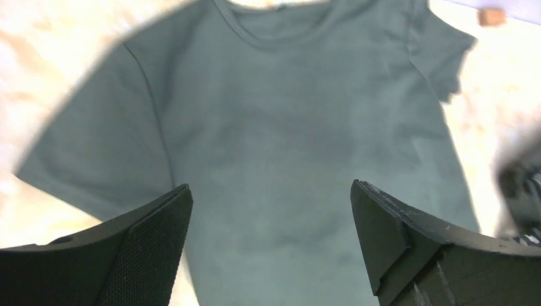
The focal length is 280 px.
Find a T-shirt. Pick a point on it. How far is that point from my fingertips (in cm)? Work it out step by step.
Where the fingertips would meet: pixel (275, 188), depth ≈ 14.9 cm
T-shirt: pixel (287, 127), depth ≈ 34.5 cm
Forward = object depth - fingertip depth = 34.5 - 14.9 = 19.6 cm
Right of the fingertips ≈ 1.5 cm
Down from the fingertips ≈ -5.1 cm
Total distance = √(forward² + right² + down²) = √(19.6² + 1.5² + (-5.1)²) = 20.3 cm
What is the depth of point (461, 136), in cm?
44.6
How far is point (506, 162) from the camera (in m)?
0.48
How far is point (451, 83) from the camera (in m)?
0.44
